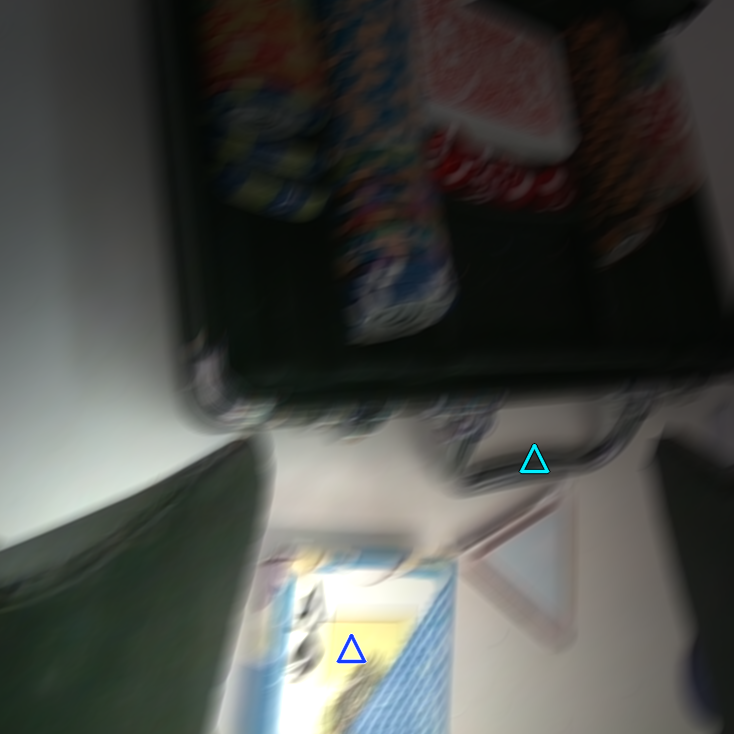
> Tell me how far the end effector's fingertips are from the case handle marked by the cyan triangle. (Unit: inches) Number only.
6.2
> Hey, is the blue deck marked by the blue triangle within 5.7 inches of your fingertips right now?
yep
